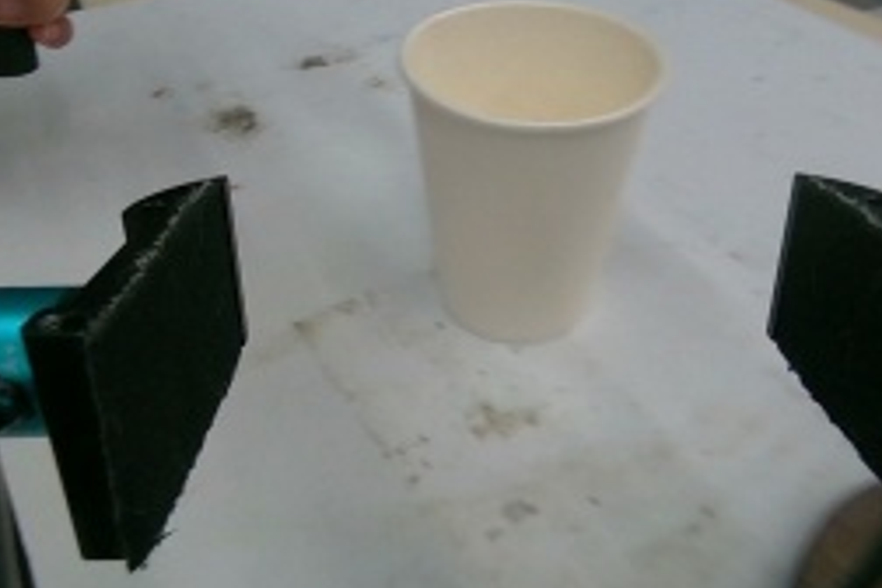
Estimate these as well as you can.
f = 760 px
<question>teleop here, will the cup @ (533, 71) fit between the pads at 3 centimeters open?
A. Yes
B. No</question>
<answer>B</answer>
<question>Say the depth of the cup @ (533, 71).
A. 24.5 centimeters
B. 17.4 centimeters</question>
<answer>A</answer>
